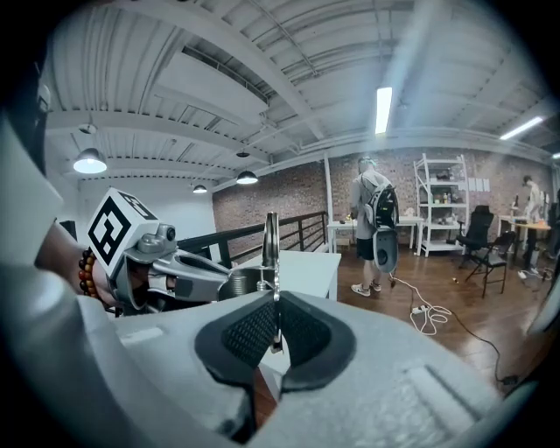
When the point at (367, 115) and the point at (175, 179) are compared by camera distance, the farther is the point at (175, 179).
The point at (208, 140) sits 2.33 metres from the camera.
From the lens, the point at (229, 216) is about 5.81 metres away.
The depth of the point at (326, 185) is 3.34 metres.
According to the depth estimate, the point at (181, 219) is 5.20 metres from the camera.
